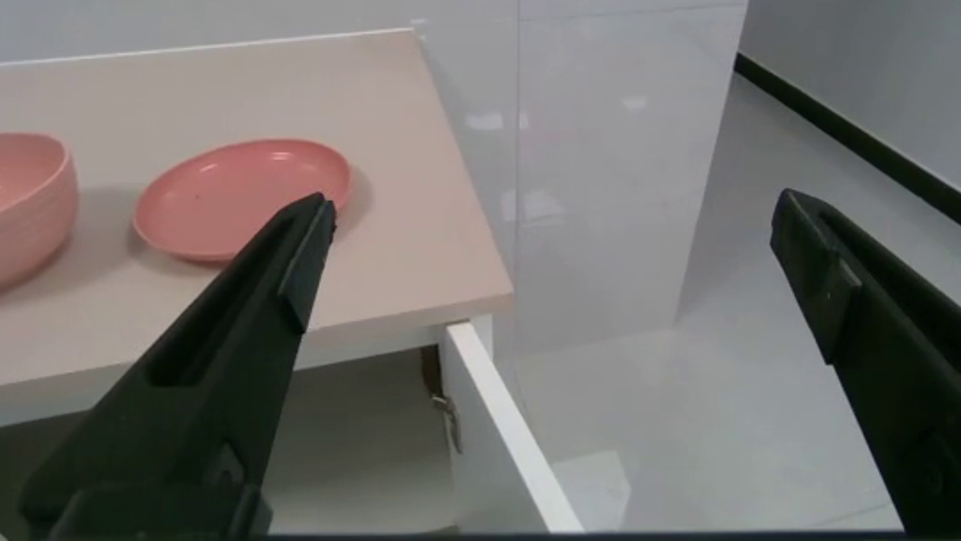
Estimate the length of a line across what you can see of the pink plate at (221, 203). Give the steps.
Physical span ≈ 16.0 cm
Edge pixels: (145, 237), (336, 152)
Span in the image = sqrt((336 - 145)^2 + (237 - 152)^2) = 209 px
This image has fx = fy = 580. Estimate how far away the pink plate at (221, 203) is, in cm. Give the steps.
Distance = focal length * physical span / span in the image = 580 * 16.0 / 209 = 44.4 cm
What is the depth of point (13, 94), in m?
0.626
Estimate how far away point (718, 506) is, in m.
1.021
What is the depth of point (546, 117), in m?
1.028
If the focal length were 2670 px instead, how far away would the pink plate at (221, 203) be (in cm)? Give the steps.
Distance = focal length * physical span / span in the image = 2670 * 16.0 / 209 = 204.4 cm
